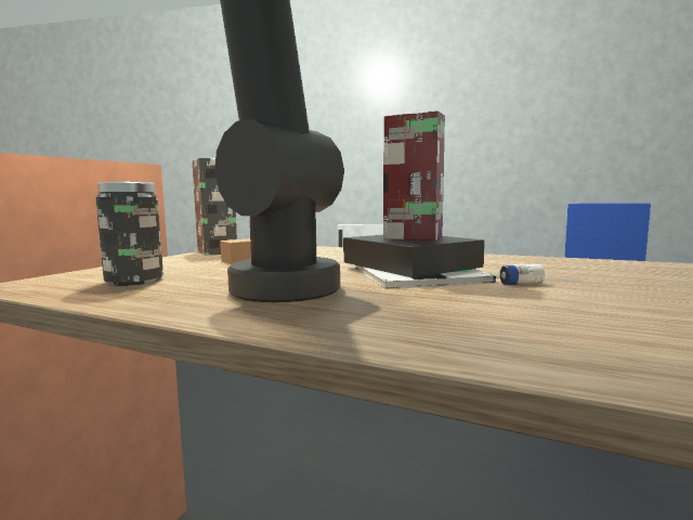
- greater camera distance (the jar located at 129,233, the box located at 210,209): box
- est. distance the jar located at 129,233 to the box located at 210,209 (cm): 31.5
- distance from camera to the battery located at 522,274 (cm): 55.0
